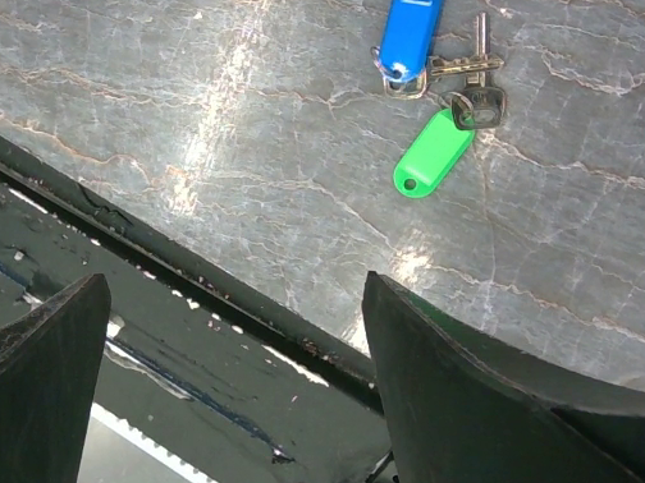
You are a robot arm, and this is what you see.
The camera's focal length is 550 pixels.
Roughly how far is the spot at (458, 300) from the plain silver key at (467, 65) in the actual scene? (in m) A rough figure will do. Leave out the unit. 0.12
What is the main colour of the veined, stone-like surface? Grey
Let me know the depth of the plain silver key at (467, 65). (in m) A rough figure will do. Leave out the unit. 0.26
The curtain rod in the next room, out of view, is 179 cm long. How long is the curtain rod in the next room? 179 cm
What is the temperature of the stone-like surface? The photo can't tell us
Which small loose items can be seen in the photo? Two keys and two plastic tags
